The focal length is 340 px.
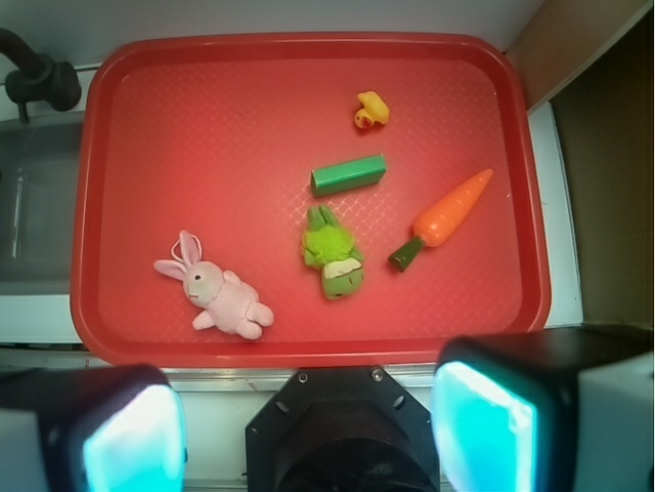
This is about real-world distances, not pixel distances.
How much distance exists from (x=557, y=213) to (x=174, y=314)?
0.36 m

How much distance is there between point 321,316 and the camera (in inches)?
11.16

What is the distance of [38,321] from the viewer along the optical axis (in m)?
0.28

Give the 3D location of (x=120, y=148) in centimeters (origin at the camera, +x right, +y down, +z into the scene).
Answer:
(-17.1, -9.2, 29.4)

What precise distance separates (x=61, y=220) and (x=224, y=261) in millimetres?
155

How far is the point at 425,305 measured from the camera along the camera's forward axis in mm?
288

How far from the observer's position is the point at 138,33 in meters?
0.29

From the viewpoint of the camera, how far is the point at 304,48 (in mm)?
307

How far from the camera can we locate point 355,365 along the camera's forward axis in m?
0.26

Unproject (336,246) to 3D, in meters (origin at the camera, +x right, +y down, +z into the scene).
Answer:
(0.020, -0.004, 0.269)

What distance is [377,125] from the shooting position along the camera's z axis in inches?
12.01

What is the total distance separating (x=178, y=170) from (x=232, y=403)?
203 mm

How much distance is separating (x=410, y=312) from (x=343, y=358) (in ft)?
0.24

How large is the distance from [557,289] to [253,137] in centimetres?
31.4

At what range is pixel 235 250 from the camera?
0.944ft

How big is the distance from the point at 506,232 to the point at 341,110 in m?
0.18

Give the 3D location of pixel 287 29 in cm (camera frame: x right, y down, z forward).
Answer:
(-2.2, -20.5, 30.4)

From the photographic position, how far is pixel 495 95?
31.4 cm
